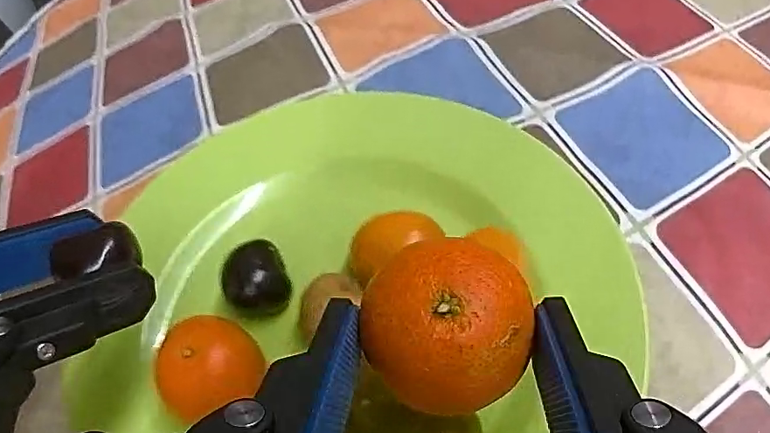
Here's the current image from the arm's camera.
If the large orange located at (449, 311) stays put and the dark fruit located at (255, 283) is nudged sideways toward it, is the dark fruit located at (255, 283) nudged left or right? Answer: Right.
Would 'it's to the right of the large orange located at (449, 311)' be a correct hint for locating the dark fruit located at (255, 283) in this photo? Answer: No.
